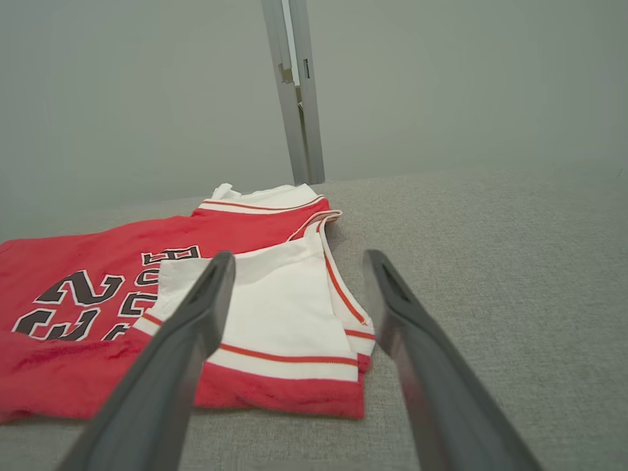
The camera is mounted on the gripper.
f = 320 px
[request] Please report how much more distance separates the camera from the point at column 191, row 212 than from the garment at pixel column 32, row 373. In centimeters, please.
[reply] approx. 21.8 centimetres
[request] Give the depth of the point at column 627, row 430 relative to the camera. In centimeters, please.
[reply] approx. 16.3 centimetres
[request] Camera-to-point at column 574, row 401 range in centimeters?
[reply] approx. 17.8 centimetres
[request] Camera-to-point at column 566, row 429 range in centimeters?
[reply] approx. 16.8 centimetres
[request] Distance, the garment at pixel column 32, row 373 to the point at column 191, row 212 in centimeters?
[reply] approx. 25.3 centimetres
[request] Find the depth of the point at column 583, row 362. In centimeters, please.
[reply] approx. 19.4 centimetres
